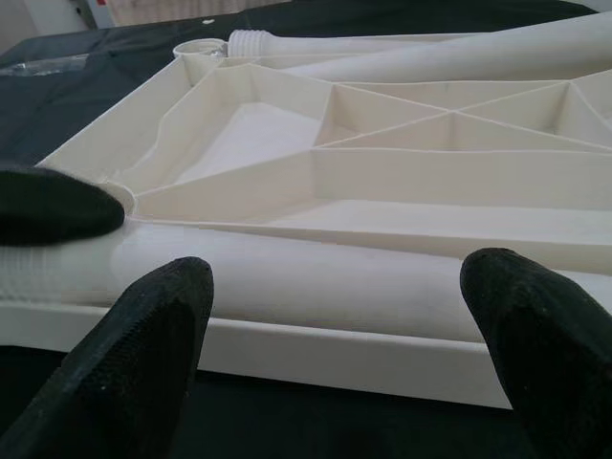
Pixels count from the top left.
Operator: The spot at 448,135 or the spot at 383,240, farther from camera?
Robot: the spot at 448,135
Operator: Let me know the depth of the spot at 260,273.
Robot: about 131 millimetres
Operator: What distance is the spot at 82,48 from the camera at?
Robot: about 507 millimetres
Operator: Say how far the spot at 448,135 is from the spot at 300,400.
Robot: about 169 millimetres
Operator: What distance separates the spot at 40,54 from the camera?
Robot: about 493 millimetres
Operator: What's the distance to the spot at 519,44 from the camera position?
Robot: about 271 millimetres
